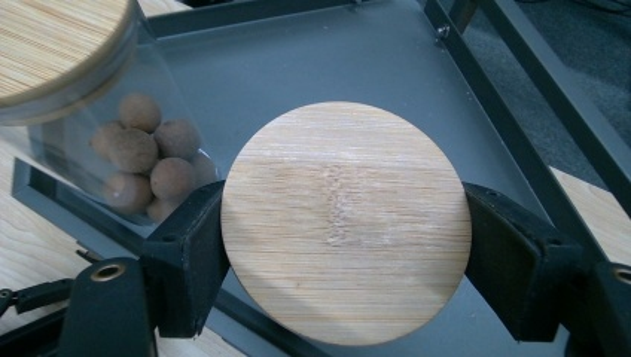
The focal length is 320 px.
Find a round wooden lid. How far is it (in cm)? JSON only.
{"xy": [347, 225], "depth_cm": 8.5}
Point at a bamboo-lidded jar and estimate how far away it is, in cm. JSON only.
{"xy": [97, 122], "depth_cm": 10.0}
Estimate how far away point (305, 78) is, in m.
0.241
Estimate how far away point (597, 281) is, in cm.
5.8
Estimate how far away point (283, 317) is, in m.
0.081
